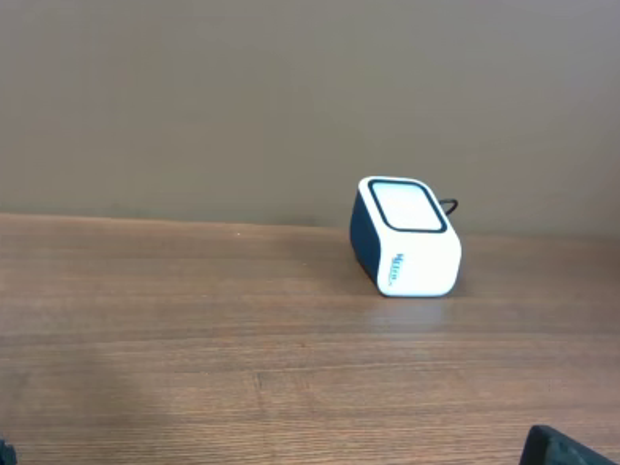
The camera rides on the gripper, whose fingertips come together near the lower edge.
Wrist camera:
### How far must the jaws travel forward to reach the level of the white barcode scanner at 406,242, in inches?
15.7 in forward.

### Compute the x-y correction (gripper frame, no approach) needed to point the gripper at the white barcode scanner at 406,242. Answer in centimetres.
The gripper should go 14.0 cm right and 12.4 cm down.

